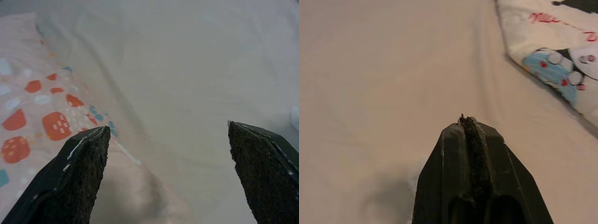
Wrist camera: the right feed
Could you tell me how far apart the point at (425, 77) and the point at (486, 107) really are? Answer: 14.4 centimeters.
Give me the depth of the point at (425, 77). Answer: 45.7 centimeters.
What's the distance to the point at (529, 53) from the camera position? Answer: 42.1 centimeters.
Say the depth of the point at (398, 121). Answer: 39.7 centimeters.
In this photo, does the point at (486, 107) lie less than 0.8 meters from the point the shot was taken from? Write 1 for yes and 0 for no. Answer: 1
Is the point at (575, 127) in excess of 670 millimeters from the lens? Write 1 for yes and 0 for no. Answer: 0
